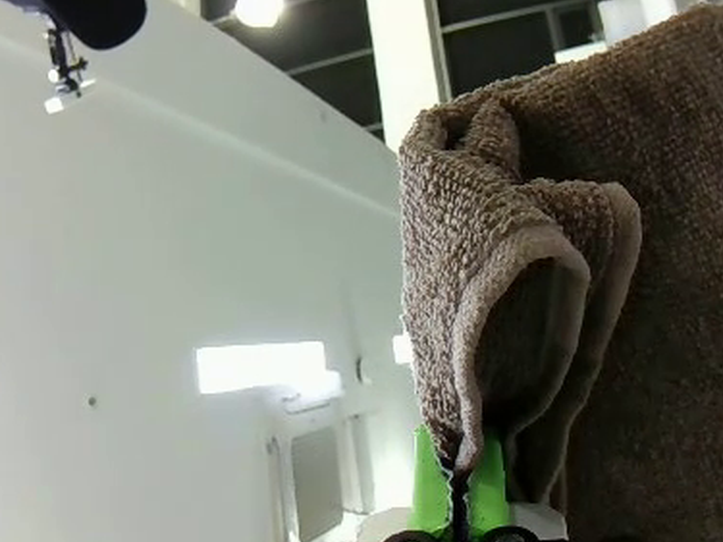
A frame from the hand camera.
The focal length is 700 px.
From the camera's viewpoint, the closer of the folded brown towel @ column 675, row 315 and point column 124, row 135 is the folded brown towel @ column 675, row 315.
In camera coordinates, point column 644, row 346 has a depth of 0.14 m.
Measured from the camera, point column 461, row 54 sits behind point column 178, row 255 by 3.85 m.
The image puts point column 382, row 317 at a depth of 4.43 m.
